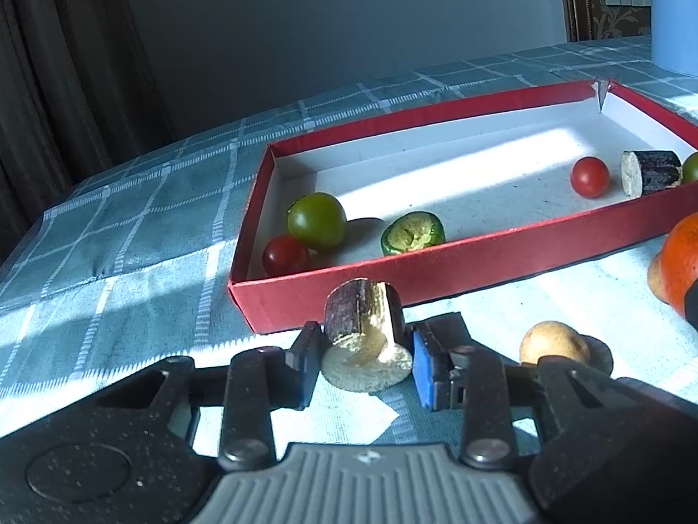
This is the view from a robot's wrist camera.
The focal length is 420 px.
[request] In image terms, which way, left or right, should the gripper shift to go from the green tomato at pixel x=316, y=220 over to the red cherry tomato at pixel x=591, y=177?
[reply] right
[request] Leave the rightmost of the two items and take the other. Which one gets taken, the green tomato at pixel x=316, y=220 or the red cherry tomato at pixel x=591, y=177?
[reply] the green tomato
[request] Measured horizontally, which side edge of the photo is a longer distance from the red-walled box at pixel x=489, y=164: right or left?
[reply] left
